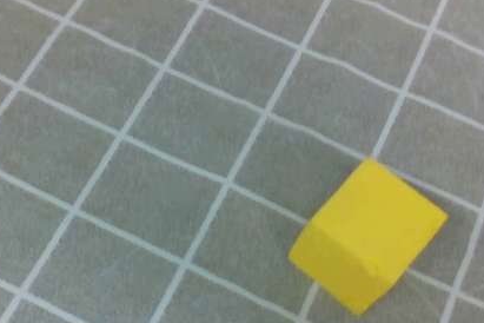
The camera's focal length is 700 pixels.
The real width of the yellow block is roughly 0.05 meters.
